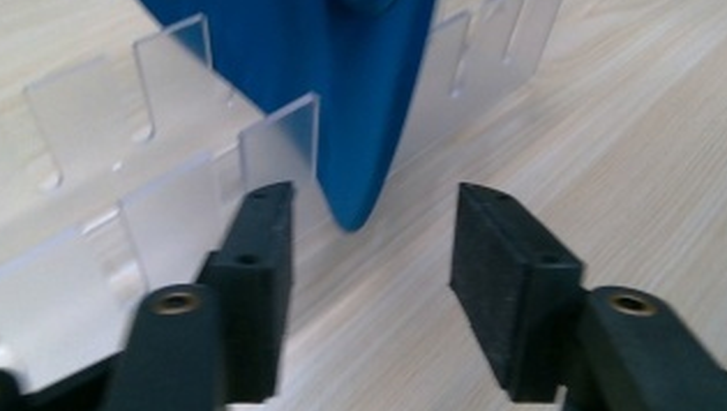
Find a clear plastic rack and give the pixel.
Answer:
[174, 167]

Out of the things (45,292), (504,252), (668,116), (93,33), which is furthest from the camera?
(93,33)

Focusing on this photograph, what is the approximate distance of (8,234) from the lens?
0.604ft

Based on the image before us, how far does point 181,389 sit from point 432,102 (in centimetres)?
18.1

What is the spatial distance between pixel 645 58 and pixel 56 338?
32.2 cm

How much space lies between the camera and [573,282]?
80 mm

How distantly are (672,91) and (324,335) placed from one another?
234mm

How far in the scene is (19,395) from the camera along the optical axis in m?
0.06

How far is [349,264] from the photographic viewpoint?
19.8cm

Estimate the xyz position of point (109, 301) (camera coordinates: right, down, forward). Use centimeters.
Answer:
(-7.5, 2.8, 14.4)

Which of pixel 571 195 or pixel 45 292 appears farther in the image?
pixel 571 195

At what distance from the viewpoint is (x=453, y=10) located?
1.067 ft

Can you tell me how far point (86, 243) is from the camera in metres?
0.12

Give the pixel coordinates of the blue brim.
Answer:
(361,123)

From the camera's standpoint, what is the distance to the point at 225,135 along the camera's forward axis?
0.23 meters

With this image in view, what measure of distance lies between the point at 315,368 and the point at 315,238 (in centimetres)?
5.5

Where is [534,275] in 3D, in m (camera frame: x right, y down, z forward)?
(0.027, 0.011, 0.079)

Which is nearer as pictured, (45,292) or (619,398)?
(619,398)

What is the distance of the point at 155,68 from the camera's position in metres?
0.19
